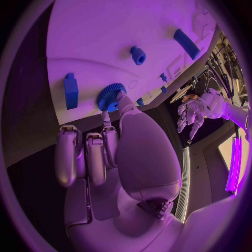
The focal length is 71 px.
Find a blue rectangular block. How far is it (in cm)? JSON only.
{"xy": [71, 89], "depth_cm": 5.0}
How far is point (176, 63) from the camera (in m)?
0.124
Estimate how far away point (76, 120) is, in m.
0.140
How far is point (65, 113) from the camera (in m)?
0.094
